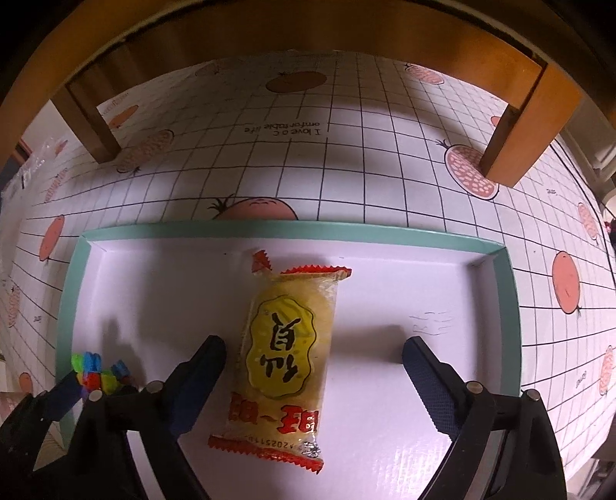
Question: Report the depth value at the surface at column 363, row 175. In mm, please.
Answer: I'd say 158mm.

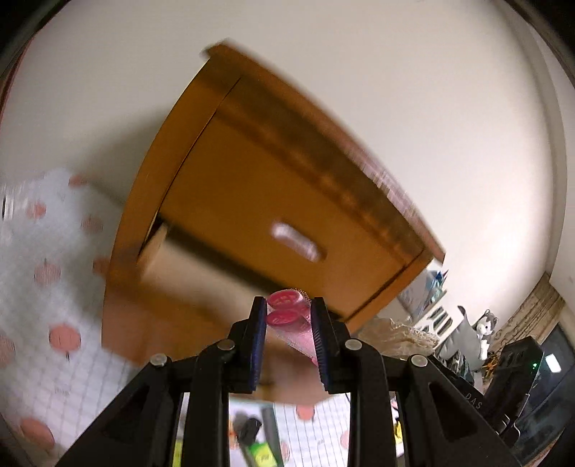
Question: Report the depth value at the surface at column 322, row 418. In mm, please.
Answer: I'd say 477mm.

